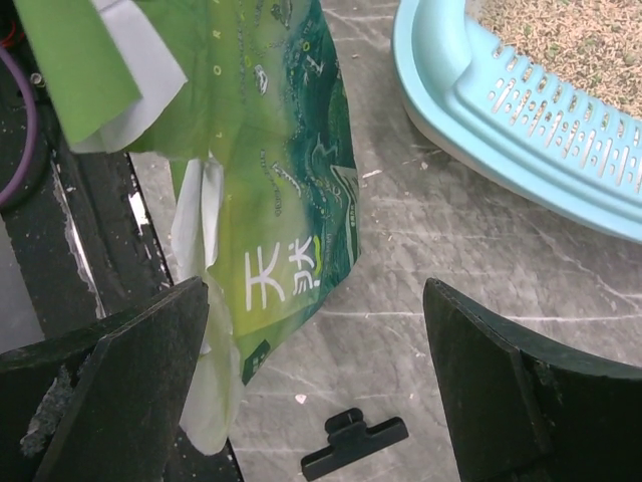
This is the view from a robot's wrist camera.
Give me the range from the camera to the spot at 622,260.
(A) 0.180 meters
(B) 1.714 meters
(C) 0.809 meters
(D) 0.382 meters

(D) 0.382 meters

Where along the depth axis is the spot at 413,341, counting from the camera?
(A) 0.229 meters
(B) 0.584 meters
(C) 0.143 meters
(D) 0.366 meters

(D) 0.366 meters

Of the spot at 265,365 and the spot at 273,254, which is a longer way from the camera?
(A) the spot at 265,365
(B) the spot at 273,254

(A) the spot at 265,365

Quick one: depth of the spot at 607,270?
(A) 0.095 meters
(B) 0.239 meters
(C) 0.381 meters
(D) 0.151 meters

(C) 0.381 meters

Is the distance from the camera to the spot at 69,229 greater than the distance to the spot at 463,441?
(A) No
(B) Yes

(B) Yes

